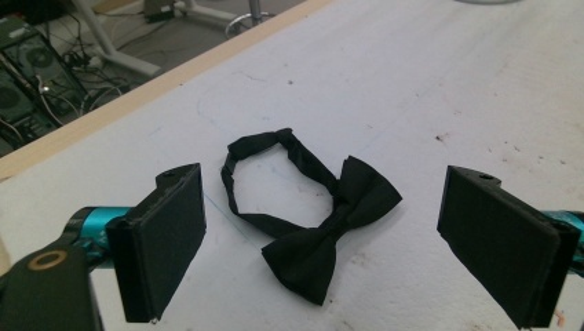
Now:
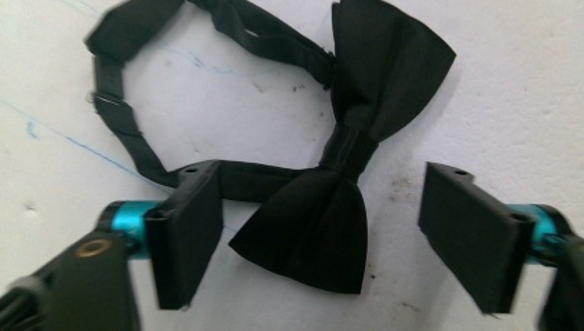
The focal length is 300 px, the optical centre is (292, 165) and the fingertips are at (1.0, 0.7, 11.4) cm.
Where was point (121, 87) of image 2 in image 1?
[233, 170]
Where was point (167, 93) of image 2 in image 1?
[253, 179]
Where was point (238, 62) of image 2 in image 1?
[293, 175]
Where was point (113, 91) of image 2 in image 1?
[230, 169]
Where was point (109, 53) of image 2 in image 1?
[235, 153]
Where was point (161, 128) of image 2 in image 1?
[244, 194]
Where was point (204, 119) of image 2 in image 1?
[267, 196]
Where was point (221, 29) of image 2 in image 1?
[290, 158]
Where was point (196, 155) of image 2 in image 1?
[256, 211]
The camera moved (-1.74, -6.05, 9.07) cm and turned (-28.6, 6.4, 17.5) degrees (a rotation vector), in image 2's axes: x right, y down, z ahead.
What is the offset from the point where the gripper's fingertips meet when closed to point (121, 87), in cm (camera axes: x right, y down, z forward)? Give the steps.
Same point in image 1: (233, 170)
Lens distortion: small
Without the rotation = (233, 170) rotated by (28.6, -6.4, -17.5) degrees = (168, 35)
Disparity in y = 35 - 87 = -52 px
Pixels from centre = 35 - 165 = -130 px
Depth = (focal length * move down - pixels from centre * move ahead) / disparity = (300 * (-6.05) - (-130) * 9.07) / (-52) = (-1815 - (-1179.1)) / (-52) = -635.9 / (-52) = 12.2 cm
Right of the camera = (x - centre x) * depth / focal length = (121 - 292) * 12.2 / 300 = -7.0 cm
Down from the camera = (y - centre y) * depth / focal length = (87 - 165) * 12.2 / 300 = -3.2 cm
From the fingertips = (right, down, depth) - fingertips = (-7.0, -3.2, 12.2) - (1.0, 0.7, 11.4) = (-8.0, -3.9, 0.8) cm
If I closed now, would that point be between the fingertips? no
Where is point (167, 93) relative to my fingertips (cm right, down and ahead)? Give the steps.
Same point in image 1: (253, 179)
Lens distortion: small
Without the rotation = (253, 179) rotated by (28.6, -6.4, -17.5) degrees = (194, 39)
Disparity in y = 39 - 93 = -54 px
Pixels from centre = 39 - 165 = -126 px
Depth = (focal length * move down - pixels from centre * move ahead) / disparity = (300 * (-6.05) - (-126) * 9.07) / (-54) = (-1815 - (-1142.82)) / (-54) = -672.18 / (-54) = 12.4 cm
Right of the camera = (x - centre x) * depth / focal length = (167 - 292) * 12.4 / 300 = -5.2 cm
Down from the camera = (y - centre y) * depth / focal length = (93 - 165) * 12.4 / 300 = -3.0 cm
From the fingertips = (right, down, depth) - fingertips = (-5.2, -3.0, 12.4) - (1.0, 0.7, 11.4) = (-6.2, -3.7, 1.0) cm
If I closed now, would that point be between the fingertips? no
